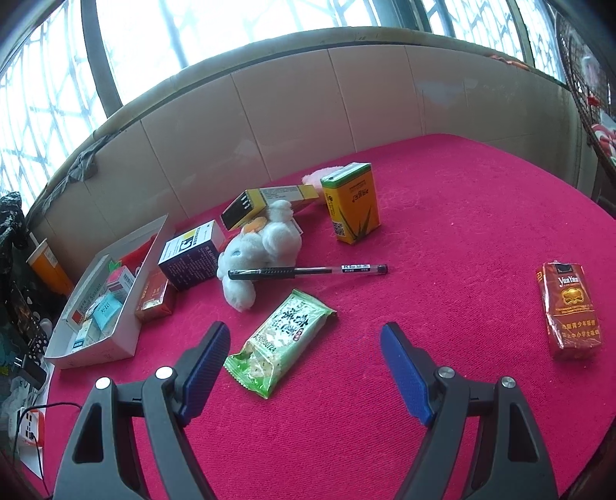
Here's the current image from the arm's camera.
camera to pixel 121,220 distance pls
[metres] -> 0.420
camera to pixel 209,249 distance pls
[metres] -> 0.255
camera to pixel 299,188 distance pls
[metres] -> 0.282
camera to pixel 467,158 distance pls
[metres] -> 0.337
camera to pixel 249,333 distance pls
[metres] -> 0.204
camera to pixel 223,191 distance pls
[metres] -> 0.461
